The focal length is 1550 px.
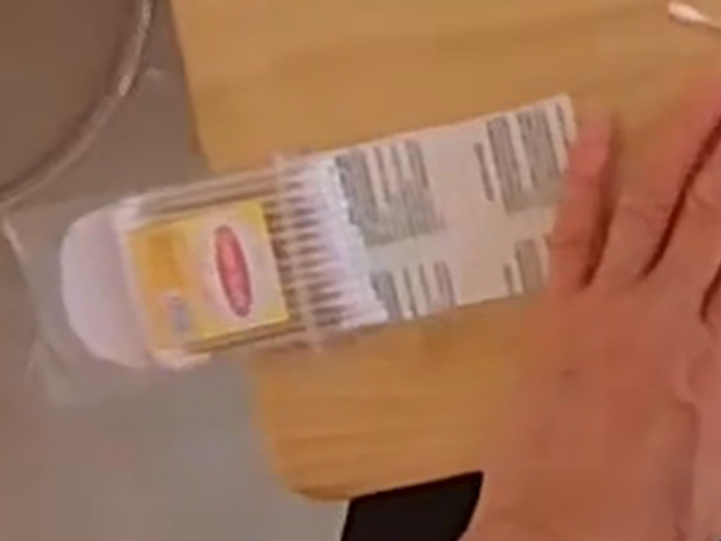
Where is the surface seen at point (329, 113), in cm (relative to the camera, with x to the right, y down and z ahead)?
(-1.0, -5.0, 50.2)

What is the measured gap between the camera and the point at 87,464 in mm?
1033

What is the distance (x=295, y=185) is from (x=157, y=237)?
0.046 m

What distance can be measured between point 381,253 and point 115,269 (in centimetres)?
8.3

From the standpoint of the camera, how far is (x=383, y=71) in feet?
1.622

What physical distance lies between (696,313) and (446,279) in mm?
84

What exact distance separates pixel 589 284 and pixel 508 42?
0.272ft

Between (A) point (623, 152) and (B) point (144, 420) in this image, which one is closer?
(A) point (623, 152)

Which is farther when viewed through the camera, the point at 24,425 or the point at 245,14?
the point at 24,425

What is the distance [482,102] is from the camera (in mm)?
490

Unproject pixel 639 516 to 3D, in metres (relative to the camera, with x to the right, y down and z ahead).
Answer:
(0.079, 0.070, 0.438)

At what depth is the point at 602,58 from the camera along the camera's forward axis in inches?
18.64

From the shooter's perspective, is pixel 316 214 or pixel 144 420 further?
pixel 144 420

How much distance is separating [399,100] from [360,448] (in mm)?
111

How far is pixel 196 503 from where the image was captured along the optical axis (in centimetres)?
104.6

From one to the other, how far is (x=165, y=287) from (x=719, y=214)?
0.571 ft

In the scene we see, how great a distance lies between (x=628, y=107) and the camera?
0.469 meters

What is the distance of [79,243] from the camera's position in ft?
1.655

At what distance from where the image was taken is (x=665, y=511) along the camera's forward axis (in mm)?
440

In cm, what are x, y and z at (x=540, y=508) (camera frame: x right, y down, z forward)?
(5.2, 7.0, 45.2)

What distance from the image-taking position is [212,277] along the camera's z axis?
49.5 centimetres
